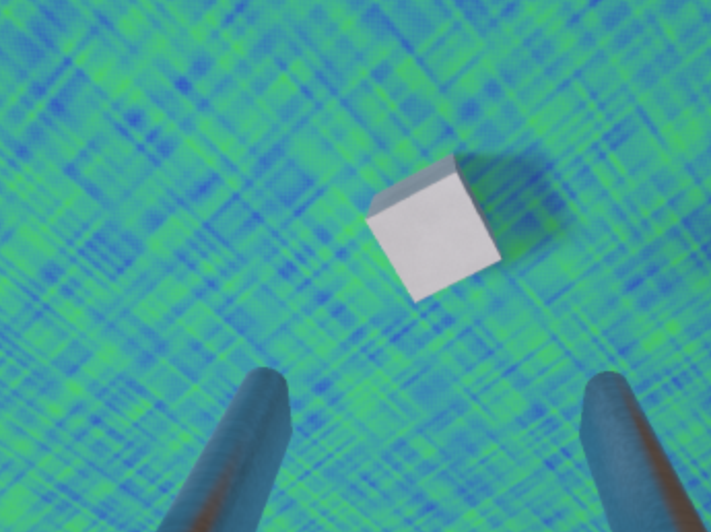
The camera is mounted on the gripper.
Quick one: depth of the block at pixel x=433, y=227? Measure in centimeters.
about 23.6 cm
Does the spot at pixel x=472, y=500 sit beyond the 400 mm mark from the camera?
no
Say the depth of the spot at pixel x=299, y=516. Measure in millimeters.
about 349 mm
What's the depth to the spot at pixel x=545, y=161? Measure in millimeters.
about 261 mm
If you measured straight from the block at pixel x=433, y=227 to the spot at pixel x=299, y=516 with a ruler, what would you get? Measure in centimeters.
about 20.6 cm
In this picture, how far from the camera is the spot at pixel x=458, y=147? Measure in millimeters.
about 264 mm
